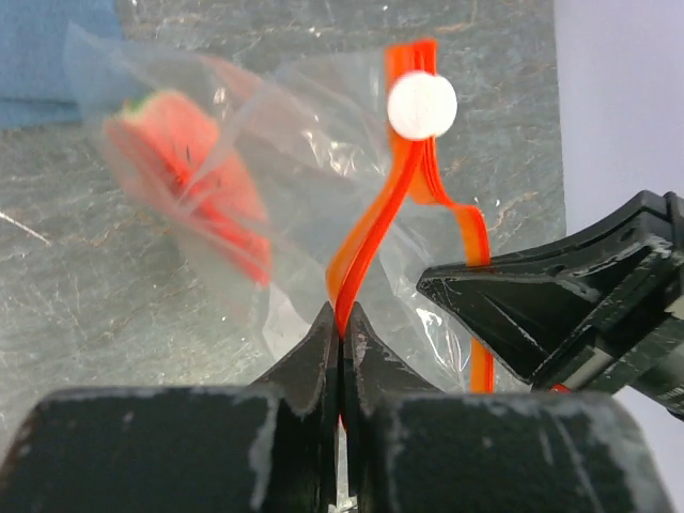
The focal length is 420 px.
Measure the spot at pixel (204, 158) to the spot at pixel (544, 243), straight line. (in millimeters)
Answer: 526 mm
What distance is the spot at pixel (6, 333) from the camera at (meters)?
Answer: 0.274 m
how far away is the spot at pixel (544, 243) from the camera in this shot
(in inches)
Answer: 25.6 in
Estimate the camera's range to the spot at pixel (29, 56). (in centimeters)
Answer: 27.3 cm
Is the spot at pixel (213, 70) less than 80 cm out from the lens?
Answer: yes
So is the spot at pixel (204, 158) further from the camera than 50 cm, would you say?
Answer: no
